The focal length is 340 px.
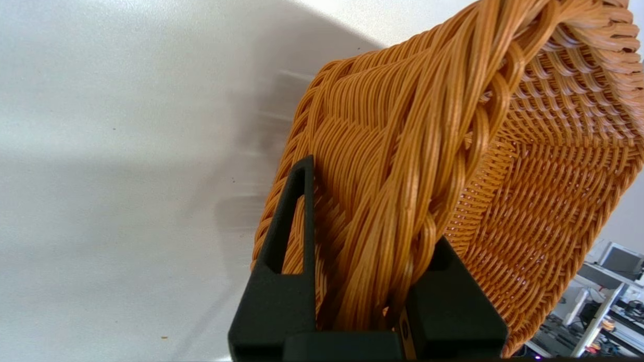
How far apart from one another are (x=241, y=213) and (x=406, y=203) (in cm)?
11.5

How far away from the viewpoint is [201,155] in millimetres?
142

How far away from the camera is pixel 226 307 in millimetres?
189

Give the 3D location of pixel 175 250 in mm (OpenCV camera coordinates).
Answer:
(-67, 32, 153)

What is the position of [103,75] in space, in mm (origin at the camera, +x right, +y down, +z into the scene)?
(-71, -34, 109)

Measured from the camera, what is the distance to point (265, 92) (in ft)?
0.493

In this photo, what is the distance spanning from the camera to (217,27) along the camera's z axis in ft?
0.412

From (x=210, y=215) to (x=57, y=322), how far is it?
7.0 centimetres

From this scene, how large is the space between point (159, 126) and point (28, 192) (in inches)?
1.80

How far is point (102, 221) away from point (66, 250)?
0.051ft

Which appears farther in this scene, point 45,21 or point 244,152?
point 244,152

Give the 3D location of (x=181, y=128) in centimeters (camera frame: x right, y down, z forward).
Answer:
(-5.5, -2.1, 13.3)

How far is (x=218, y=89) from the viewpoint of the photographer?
0.136 m

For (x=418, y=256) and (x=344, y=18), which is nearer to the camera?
(x=418, y=256)

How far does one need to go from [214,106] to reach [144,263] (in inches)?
2.93

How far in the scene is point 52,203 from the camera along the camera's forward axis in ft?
0.373

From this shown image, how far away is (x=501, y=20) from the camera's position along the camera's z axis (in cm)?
6.5

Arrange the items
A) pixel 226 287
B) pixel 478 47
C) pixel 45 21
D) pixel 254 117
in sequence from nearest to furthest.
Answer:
pixel 478 47 < pixel 45 21 < pixel 254 117 < pixel 226 287

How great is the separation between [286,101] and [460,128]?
0.345ft

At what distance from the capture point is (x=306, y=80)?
0.534 feet

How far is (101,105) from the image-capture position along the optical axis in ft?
0.367

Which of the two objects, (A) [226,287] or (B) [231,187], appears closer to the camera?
(B) [231,187]

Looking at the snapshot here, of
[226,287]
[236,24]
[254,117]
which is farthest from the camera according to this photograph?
[226,287]
